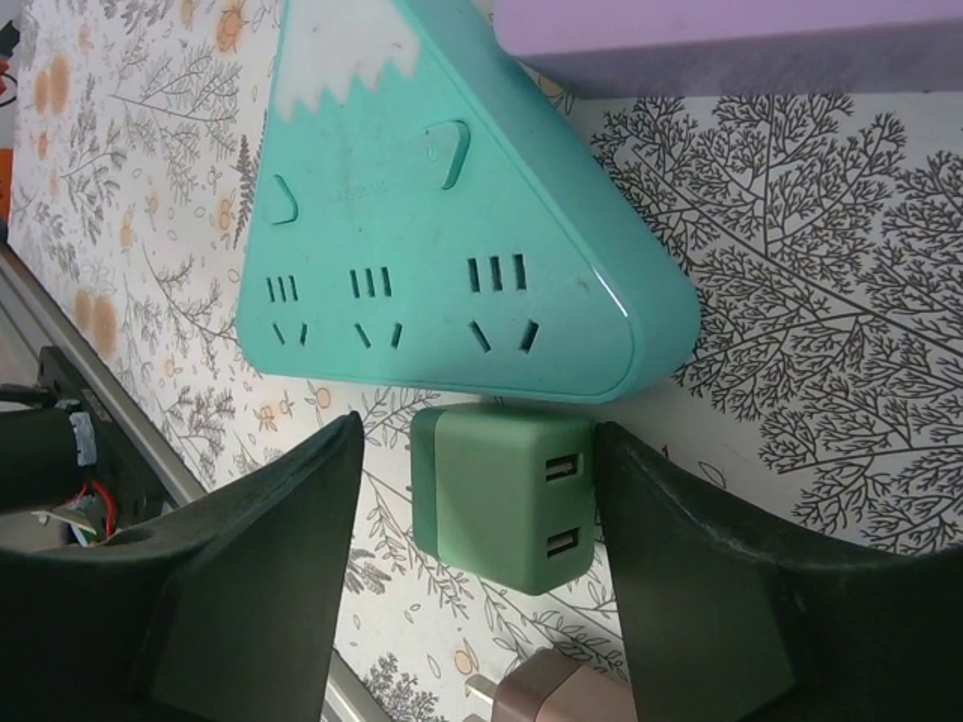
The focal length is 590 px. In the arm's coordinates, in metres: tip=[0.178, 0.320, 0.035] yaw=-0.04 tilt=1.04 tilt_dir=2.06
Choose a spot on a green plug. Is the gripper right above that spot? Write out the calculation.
Green plug: at (497, 504)
Going straight down, the gripper lands at: (477, 434)
Offset right in the image: about 0.009 m
Offset up in the image: about -0.016 m
Image right, in the arm's axes = (cos(yaw), sin(yaw)) = (cos(-0.04), sin(-0.04)) = (0.999, -0.040)
Image up, in the arm's axes = (-sin(yaw), cos(yaw)) = (0.040, 0.999)
Move = offset right * image right + offset up * image up = 0.009 * (0.999, -0.040) + (-0.016) * (0.040, 0.999) = (0.008, -0.016) m
New position = tip + move = (0.178, 0.320) + (0.008, -0.016) = (0.186, 0.304) m
Distance to move = sqrt(0.008^2 + (-0.016)^2) = 0.018 m
Lined up (within 0.02 m)? 0.018 < 0.02, so yes
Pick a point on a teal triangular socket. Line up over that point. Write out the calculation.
Teal triangular socket: at (437, 196)
Going straight down, the gripper lands at: (477, 434)
Offset right in the image: about 0.001 m
Offset up in the image: about 0.056 m
Image right, in the arm's axes = (cos(yaw), sin(yaw)) = (cos(-0.04), sin(-0.04)) = (0.999, -0.040)
Image up, in the arm's axes = (-sin(yaw), cos(yaw)) = (0.040, 0.999)
Move = offset right * image right + offset up * image up = 0.001 * (0.999, -0.040) + 0.056 * (0.040, 0.999) = (0.003, 0.056) m
New position = tip + move = (0.178, 0.320) + (0.003, 0.056) = (0.181, 0.376) m
Distance to move = sqrt(0.003^2 + 0.056^2) = 0.056 m
Lined up before moving (within 0.02 m)? 0.056 >= 0.02, so no
